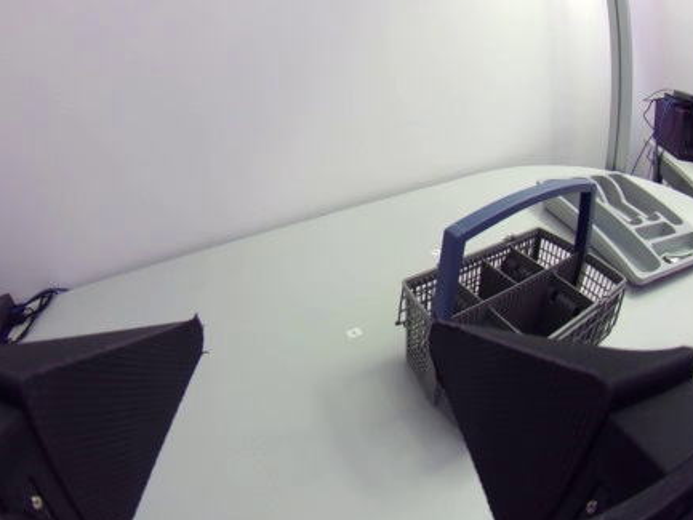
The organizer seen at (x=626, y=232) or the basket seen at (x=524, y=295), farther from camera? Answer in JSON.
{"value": "organizer"}

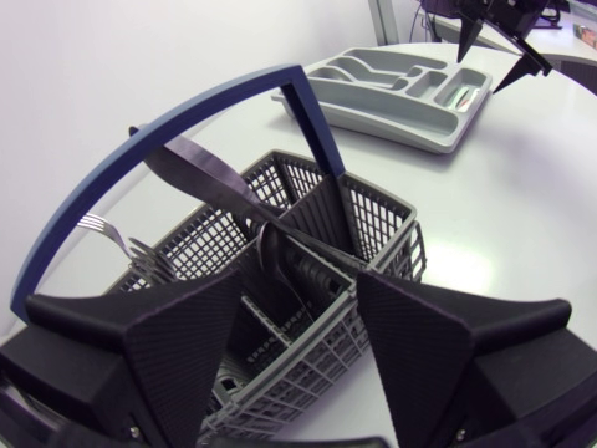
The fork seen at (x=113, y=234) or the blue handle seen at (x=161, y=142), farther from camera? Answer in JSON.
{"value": "fork"}

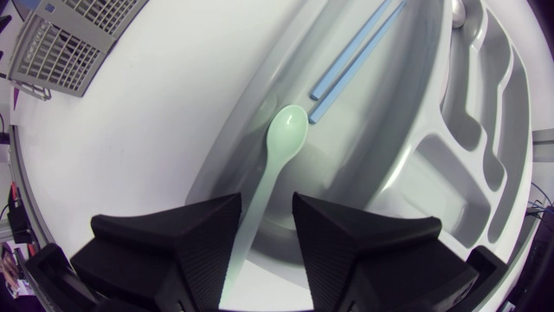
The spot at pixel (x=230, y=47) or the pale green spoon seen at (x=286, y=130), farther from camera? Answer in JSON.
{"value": "spot at pixel (x=230, y=47)"}

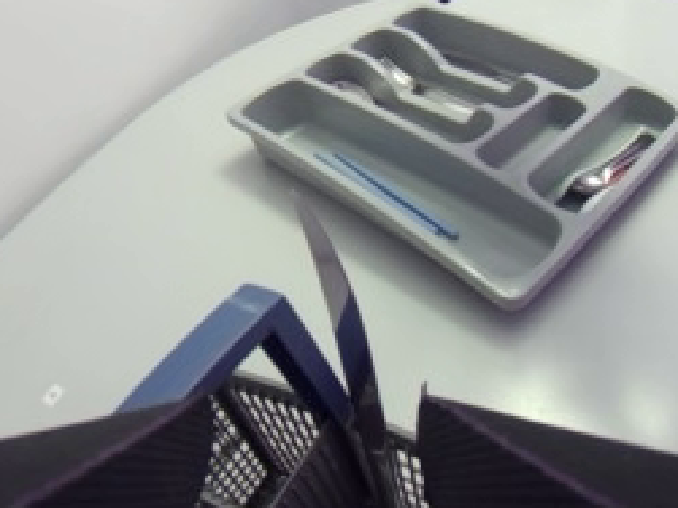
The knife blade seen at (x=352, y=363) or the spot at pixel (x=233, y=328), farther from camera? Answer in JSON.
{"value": "knife blade seen at (x=352, y=363)"}

